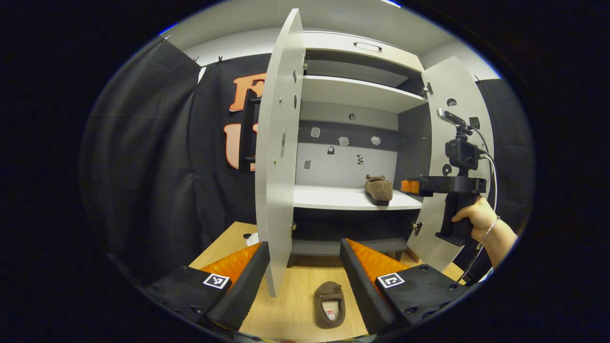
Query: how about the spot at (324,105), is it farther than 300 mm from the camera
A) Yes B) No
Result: A
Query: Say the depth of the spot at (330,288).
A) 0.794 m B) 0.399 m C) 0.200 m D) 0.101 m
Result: B
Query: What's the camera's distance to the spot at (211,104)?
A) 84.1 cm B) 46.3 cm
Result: A
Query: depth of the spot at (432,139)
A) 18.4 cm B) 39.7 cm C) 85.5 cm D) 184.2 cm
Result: B
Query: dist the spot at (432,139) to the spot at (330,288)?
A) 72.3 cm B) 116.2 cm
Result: A
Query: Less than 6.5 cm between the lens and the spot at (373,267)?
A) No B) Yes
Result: A
